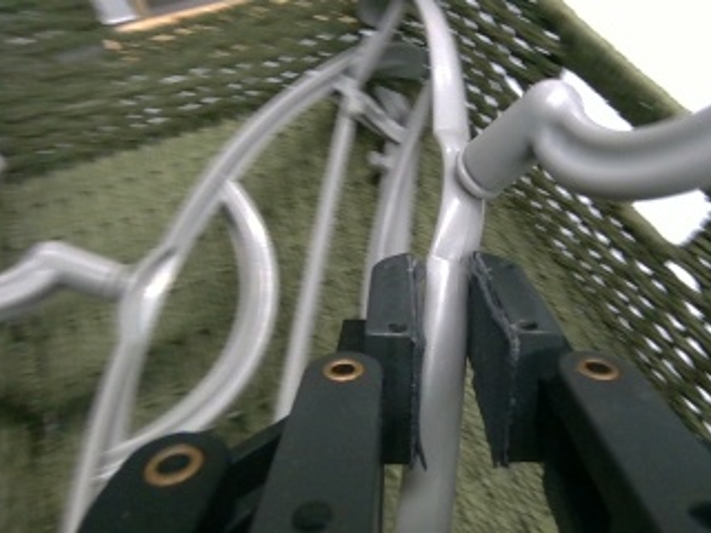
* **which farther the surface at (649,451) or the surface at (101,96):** the surface at (101,96)
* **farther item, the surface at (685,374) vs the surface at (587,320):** the surface at (587,320)
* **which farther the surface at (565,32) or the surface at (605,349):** the surface at (605,349)
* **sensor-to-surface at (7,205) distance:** 26.9 cm
